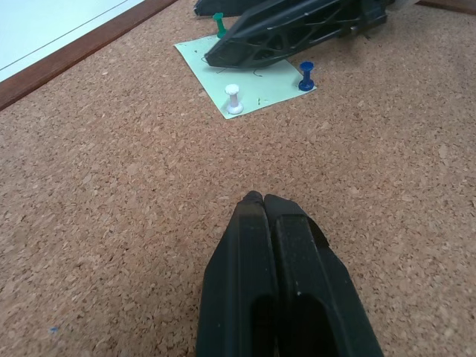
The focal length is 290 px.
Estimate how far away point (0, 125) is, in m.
0.14
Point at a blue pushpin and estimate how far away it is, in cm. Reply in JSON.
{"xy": [306, 85], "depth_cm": 14.6}
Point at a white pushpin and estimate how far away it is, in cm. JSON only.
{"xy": [235, 107], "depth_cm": 13.6}
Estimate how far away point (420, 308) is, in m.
0.09
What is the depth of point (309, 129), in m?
0.13
